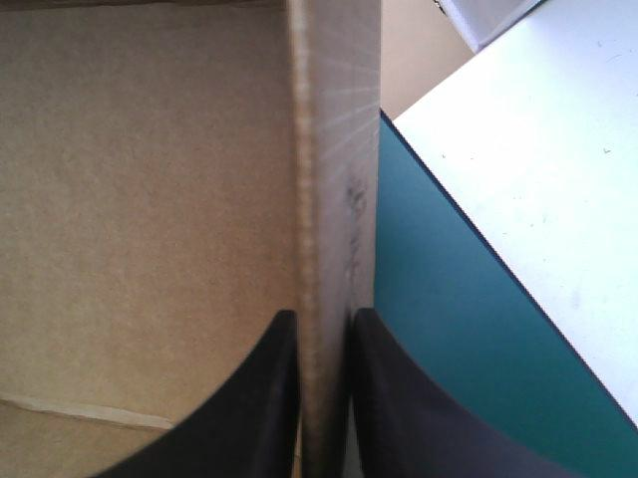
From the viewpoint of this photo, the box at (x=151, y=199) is 18.0 centimeters away.
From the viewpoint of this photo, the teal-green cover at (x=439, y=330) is 24.9 centimeters away.
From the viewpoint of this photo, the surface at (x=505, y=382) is 25.1 centimeters away.
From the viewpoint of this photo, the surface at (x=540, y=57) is 30.0 centimeters away.
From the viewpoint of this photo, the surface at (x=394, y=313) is 25.2 centimeters away.
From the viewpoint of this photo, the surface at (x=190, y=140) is 17.1 centimeters away.
